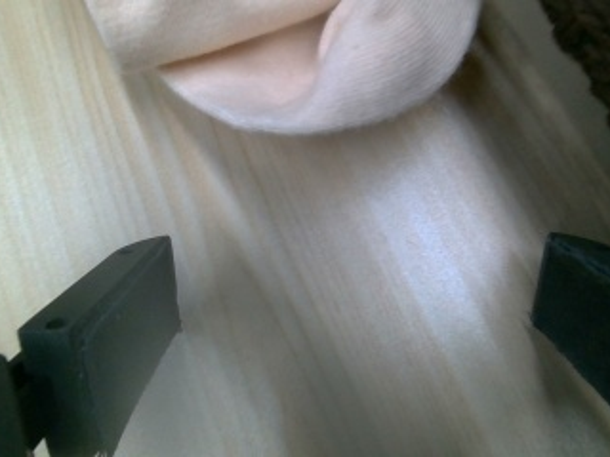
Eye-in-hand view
What is the true 3D distance from the surface at [115, 29] to the cloth located at [296, 58], in centimetres?
About 4.0 centimeters.

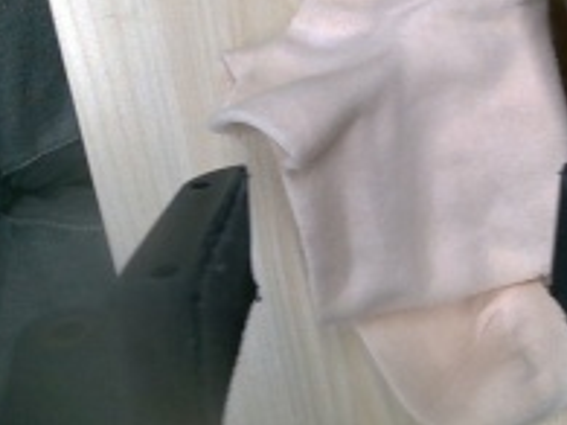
What is the true 3D distance from the surface at [257, 327] to the beige sock located at [417, 205], in centimetres?
About 7.2 centimeters.

